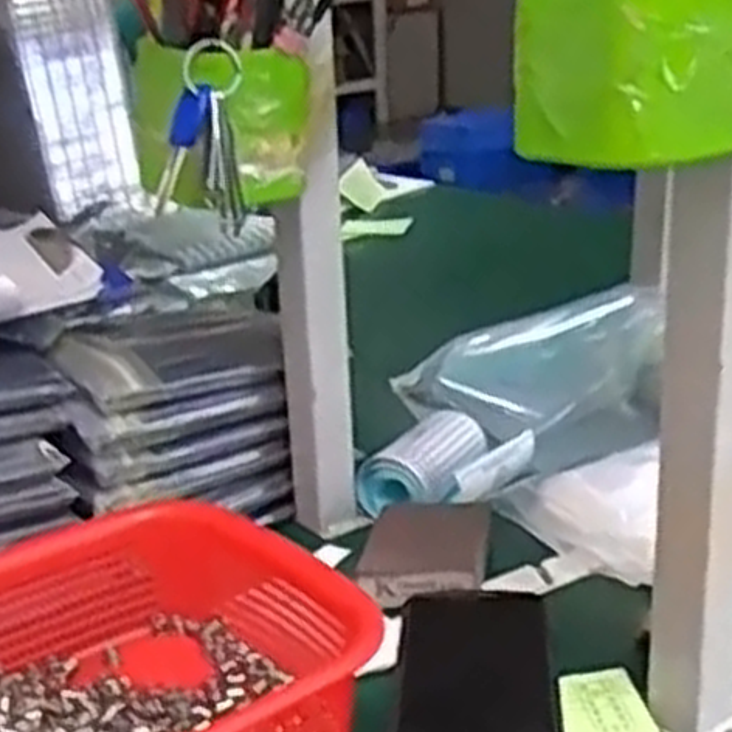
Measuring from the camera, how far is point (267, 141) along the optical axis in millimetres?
674

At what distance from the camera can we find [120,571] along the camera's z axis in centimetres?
64.9

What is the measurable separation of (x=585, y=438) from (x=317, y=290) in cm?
34.3

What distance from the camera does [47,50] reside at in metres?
1.86

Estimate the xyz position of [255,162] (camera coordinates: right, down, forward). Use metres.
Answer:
(-0.062, -0.113, 0.679)

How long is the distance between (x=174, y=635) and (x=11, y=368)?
7.47 inches

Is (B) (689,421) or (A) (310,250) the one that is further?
(A) (310,250)

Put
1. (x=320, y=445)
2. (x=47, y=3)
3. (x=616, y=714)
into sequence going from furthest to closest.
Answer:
(x=47, y=3) > (x=320, y=445) > (x=616, y=714)

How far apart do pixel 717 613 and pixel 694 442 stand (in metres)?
0.09

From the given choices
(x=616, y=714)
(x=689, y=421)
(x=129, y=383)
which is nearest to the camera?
(x=689, y=421)

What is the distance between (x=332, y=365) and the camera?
0.78 metres

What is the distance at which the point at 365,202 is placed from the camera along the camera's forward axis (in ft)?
6.39

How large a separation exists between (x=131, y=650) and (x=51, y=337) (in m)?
0.22

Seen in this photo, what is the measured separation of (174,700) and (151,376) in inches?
8.66

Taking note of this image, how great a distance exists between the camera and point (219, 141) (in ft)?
2.10

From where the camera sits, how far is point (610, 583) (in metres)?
0.73

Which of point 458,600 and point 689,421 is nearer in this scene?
point 689,421

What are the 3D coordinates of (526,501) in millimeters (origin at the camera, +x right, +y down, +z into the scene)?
(102, 87, 778)

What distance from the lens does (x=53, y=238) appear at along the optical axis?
87.4 cm

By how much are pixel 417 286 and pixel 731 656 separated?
1.30 meters

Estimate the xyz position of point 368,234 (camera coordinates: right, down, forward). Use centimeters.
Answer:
(0.2, -19.1, 180.2)

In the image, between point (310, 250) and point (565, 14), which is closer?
point (565, 14)

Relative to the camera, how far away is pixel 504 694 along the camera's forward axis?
0.58 metres
